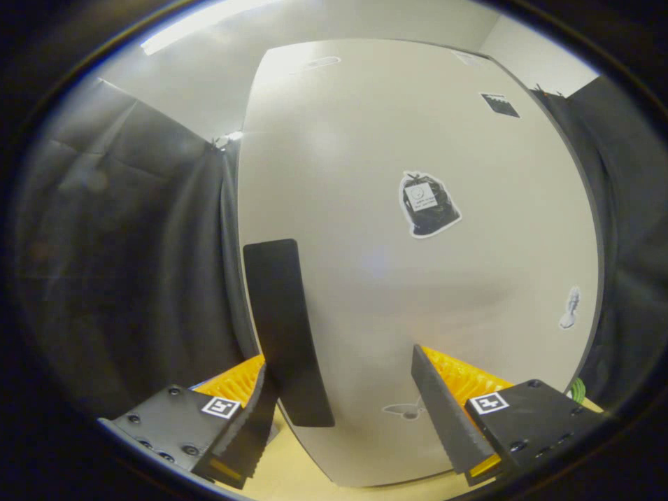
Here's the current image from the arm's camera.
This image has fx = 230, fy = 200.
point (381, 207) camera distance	164 millimetres
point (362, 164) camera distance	171 millimetres
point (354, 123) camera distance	179 millimetres
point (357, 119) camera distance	179 millimetres
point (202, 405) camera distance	63 millimetres
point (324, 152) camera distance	175 millimetres
